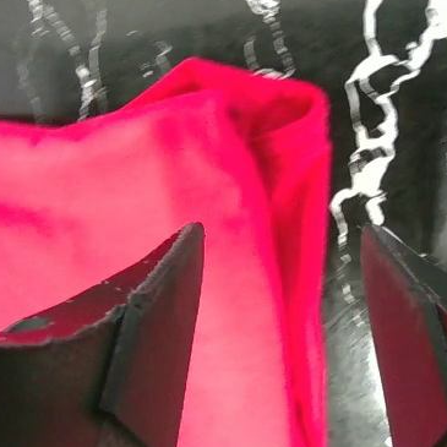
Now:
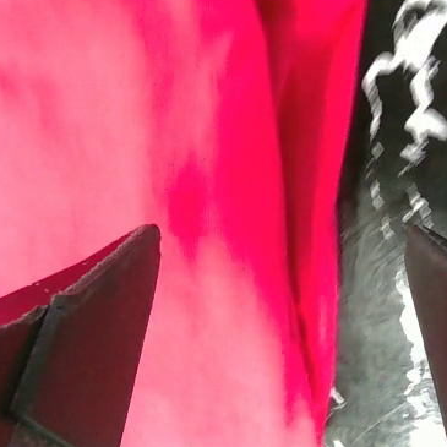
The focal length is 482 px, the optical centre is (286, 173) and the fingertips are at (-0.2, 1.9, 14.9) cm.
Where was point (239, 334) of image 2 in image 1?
[249, 421]
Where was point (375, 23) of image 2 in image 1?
[337, 168]
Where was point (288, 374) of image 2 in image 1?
out of view
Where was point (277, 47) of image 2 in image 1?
[270, 190]
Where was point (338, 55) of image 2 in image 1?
[313, 188]
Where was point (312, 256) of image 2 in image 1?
[306, 347]
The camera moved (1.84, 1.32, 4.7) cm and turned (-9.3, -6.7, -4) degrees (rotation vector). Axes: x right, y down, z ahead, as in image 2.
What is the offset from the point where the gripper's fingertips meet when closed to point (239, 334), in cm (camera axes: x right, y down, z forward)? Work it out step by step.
In image 1: (249, 421)
Lens distortion: small
Without the rotation = (249, 421) rotated by (9.3, 6.7, 4) degrees = (293, 327)
Shift in x = 293 − 239 = 54 px
Pixels from centre = 293 − 286 = 7 px
Depth = (focal length × move right − pixels from centre × move ahead) / shift = (482 × 1.84 − 7 × 4.7) / 54 = (886.88 − 32.9) / 54 = 853.98 / 54 = 15.8 cm
Right of the camera = (x − centre x) × depth / focal length = (239 − 286) × 15.8 / 482 = -1.5 cm
Down from the camera = (y − centre y) × depth / focal length = (334 − 173) × 15.8 / 482 = 5.3 cm
From the fingertips = (right, down, depth) − fingertips = (-1.5, 5.3, 15.8) − (-0.2, 1.9, 14.9) = (-1.3, 3.4, 0.9) cm
Would the fingertips close on that exact spot? no
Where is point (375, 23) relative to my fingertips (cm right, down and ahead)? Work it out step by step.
In image 1: (337, 168)
Lens distortion: small
Without the rotation = (337, 168) rotated by (9.3, 6.7, 4) degrees = (399, 94)
Shift in y = 94 − 23 = 71 px
Pixels from centre = 94 − 173 = -79 px
Depth = (focal length × move down − pixels from centre × move ahead) / shift = (482 × 1.32 − (-79) × 4.7) / 71 = (636.24 − (-371.3)) / 71 = 1007.54 / 71 = 14.2 cm
Right of the camera = (x − centre x) × depth / focal length = (375 − 286) × 14.2 / 482 = 2.6 cm
Down from the camera = (y − centre y) × depth / focal length = (23 − 173) × 14.2 / 482 = -4.4 cm
From the fingertips = (right, down, depth) − fingertips = (2.6, -4.4, 14.2) − (-0.2, 1.9, 14.9) = (2.8, -6.3, -0.7) cm
Would the fingertips close on that exact spot? no
